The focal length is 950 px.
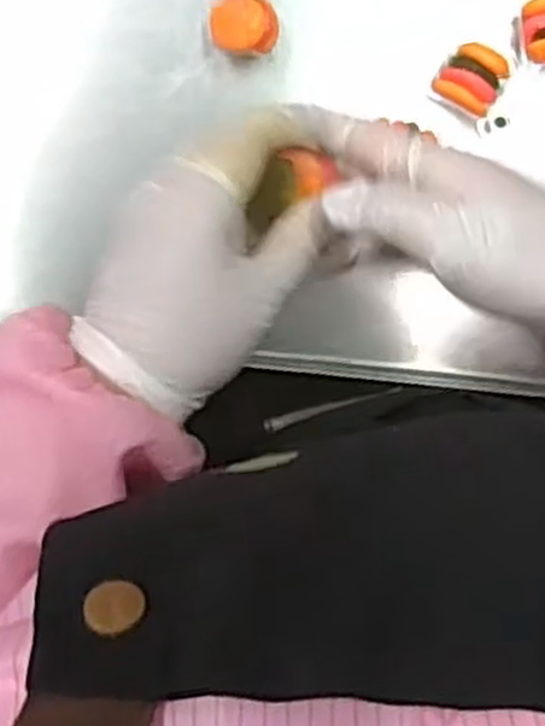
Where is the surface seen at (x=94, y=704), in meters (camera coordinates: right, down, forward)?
(-0.041, 0.075, 0.227)

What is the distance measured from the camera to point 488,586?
10.10 inches

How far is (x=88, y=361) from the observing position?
1.145 ft

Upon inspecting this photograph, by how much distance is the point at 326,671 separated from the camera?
0.24 m

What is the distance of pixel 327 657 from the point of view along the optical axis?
240 millimetres

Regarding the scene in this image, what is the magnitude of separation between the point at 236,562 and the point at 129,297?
11.8 cm

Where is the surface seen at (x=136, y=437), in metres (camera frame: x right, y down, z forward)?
(-0.047, 0.024, 0.333)

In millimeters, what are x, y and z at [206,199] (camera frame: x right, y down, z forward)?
(-24, -60, 338)

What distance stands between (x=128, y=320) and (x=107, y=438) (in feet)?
0.14

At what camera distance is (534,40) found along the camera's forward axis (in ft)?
1.48

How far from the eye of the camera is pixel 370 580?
259 mm

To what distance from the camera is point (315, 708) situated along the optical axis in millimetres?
234

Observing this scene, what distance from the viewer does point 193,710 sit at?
233mm

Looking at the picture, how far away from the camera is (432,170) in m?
0.35
